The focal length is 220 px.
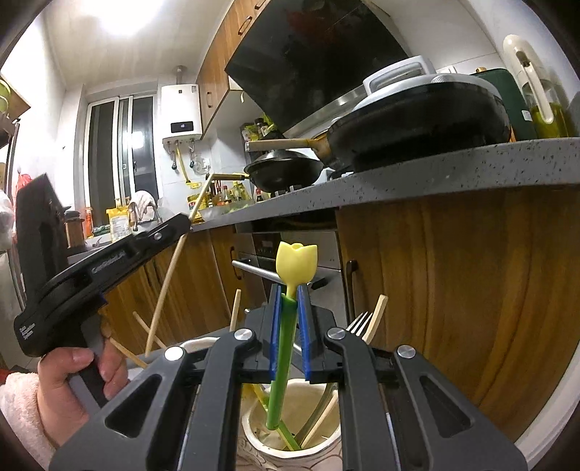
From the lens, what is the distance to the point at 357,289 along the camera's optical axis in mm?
382

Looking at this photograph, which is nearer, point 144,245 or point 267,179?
point 144,245

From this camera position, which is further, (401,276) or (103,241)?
(103,241)

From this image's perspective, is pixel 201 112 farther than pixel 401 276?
Yes

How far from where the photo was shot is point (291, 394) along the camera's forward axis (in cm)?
15.4

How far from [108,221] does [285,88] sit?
5.608 feet

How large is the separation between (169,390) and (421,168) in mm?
277

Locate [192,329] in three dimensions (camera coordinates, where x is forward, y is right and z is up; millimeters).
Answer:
(1238, -601, -583)

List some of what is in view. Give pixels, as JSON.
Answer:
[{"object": "tulip utensil", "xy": [286, 325]}, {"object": "cup", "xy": [253, 430]}, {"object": "fork", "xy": [358, 322]}]

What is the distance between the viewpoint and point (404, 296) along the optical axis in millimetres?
299

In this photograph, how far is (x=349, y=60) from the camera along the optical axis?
66.6 cm

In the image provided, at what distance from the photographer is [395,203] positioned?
28.2 cm

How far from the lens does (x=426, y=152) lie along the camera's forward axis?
0.21 m

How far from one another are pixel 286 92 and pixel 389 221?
3.345 ft

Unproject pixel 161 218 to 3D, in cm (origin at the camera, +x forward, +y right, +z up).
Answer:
(152.9, -97.2, 14.8)

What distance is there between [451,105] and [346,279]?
0.34 metres

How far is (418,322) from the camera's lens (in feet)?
0.92

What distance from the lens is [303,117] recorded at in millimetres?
1078
